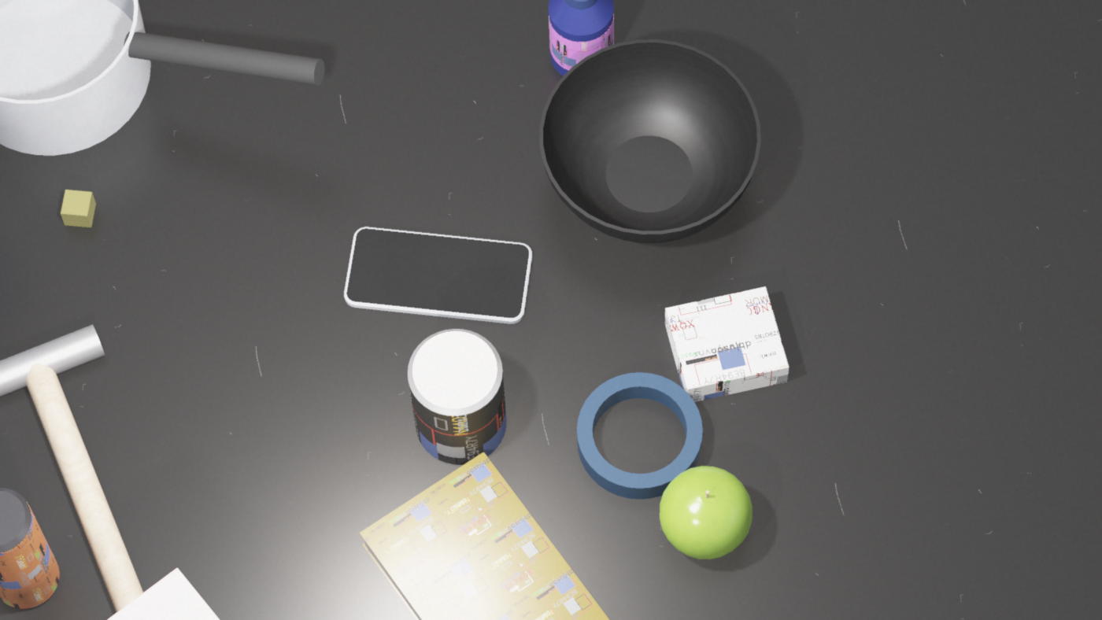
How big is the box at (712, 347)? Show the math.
True span ≈ 8.7 cm
Edges: (673, 356), (778, 333)
Span in the image = √((778 − 673)² + (356 − 333)²) = 107 px
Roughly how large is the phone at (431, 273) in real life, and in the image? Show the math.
True span ≈ 15.0 cm
Edges: (348, 265), (528, 284)
Span in the image = √((528 − 348)² + (284 − 265)²) = 181 px
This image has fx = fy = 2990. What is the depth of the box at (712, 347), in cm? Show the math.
Depth = focal length × true span / span in the image = 2990 × 8.7 / 107 = 243.1 cm
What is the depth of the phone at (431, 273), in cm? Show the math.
Depth = focal length × true span / span in the image = 2990 × 15.0 / 181 = 247.8 cm
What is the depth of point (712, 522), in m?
2.320
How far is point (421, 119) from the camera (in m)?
2.548
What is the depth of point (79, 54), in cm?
257.6
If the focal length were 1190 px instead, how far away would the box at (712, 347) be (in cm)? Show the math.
Depth = focal length × true span / span in the image = 1190 × 8.7 / 107 = 96.8 cm
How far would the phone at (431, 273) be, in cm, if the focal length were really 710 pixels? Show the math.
Depth = focal length × true span / span in the image = 710 × 15.0 / 181 = 58.8 cm
